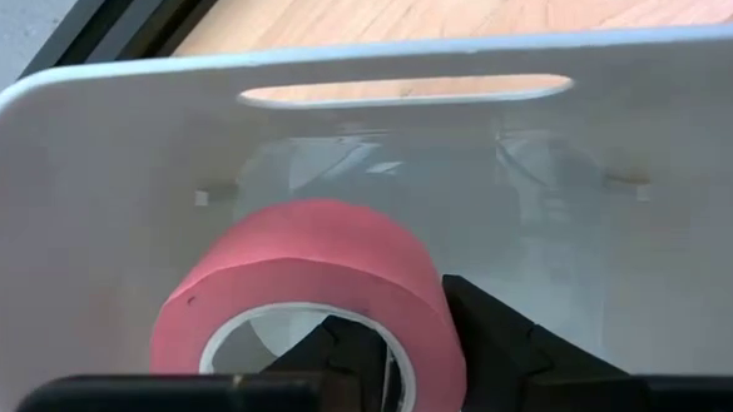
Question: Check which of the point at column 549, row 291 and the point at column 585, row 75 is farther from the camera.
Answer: The point at column 549, row 291

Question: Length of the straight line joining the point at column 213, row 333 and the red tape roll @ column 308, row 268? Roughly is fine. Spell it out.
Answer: Two centimetres

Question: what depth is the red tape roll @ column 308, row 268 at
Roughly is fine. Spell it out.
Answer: Seven centimetres

